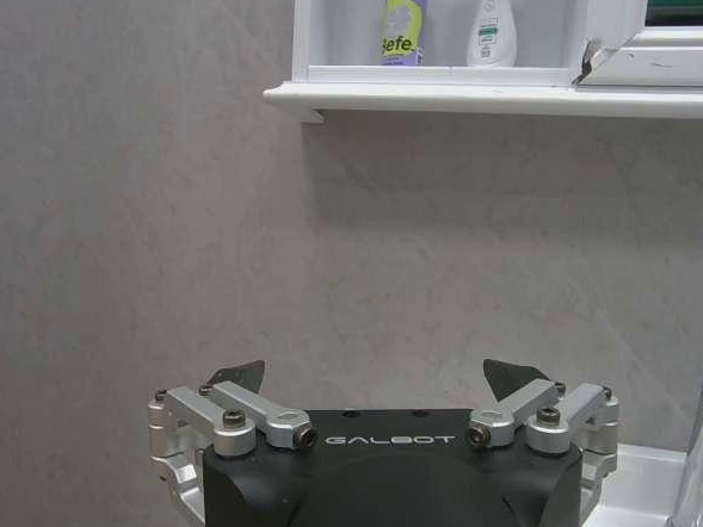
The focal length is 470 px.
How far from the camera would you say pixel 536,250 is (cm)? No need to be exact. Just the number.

53

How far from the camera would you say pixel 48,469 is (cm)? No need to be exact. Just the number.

70

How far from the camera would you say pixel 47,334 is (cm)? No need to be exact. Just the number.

66

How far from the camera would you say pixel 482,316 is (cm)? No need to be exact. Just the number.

55

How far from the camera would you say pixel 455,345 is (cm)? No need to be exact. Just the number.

56

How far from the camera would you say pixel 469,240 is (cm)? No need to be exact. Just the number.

54

